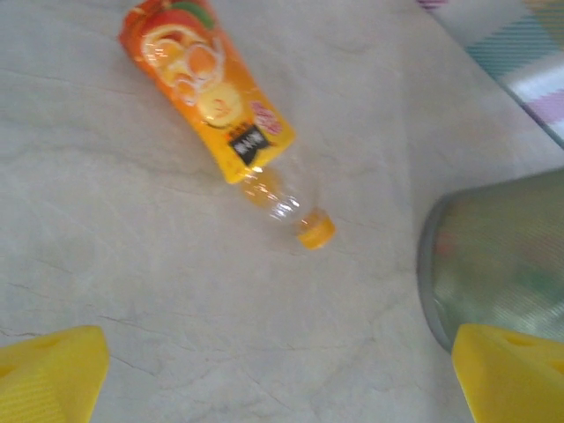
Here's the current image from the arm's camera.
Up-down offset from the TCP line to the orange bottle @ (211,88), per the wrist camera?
up by 4.7 cm
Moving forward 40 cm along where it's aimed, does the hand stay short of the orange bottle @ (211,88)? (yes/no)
no
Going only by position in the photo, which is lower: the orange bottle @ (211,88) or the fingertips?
the fingertips
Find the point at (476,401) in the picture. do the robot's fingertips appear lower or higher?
higher
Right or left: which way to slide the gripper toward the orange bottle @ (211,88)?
left
